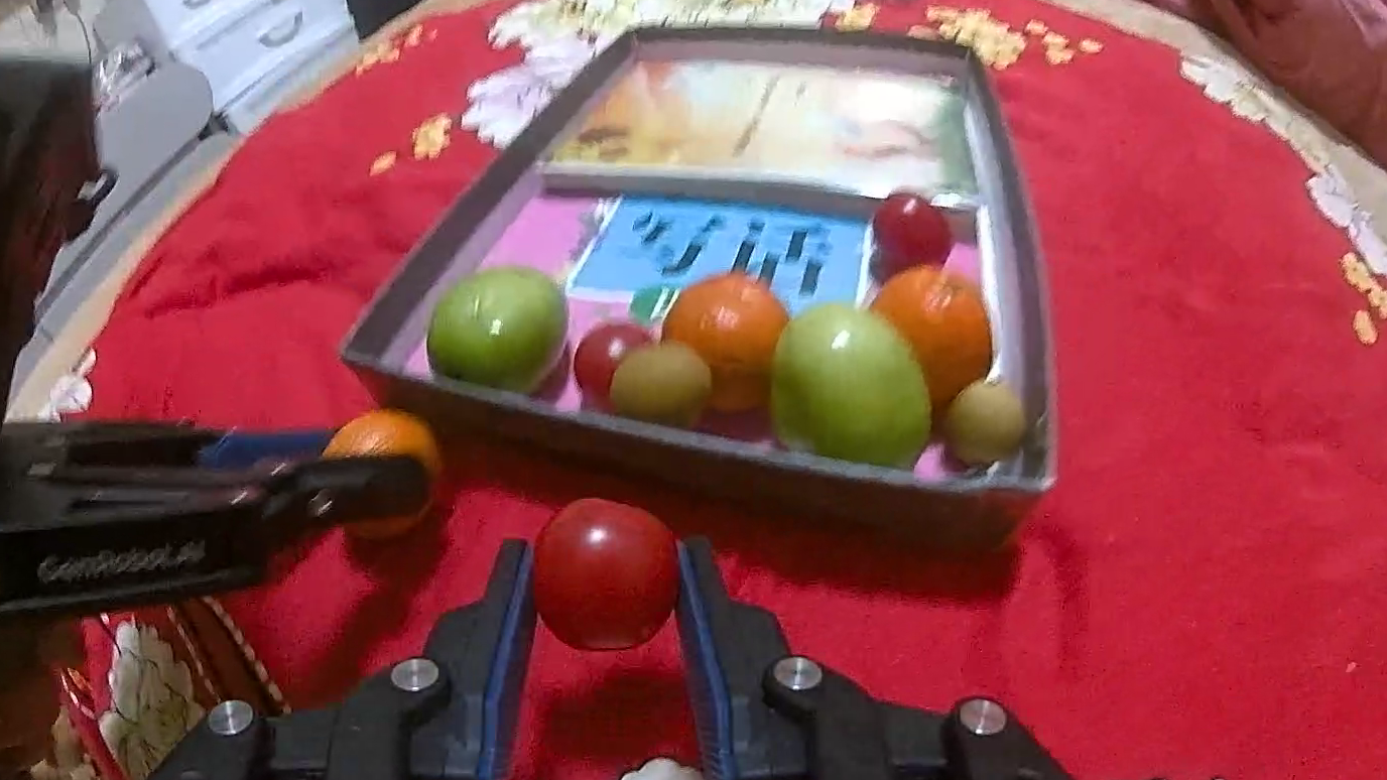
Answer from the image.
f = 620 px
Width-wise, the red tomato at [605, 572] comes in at 0.027 metres.
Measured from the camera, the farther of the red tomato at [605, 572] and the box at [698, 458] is the box.
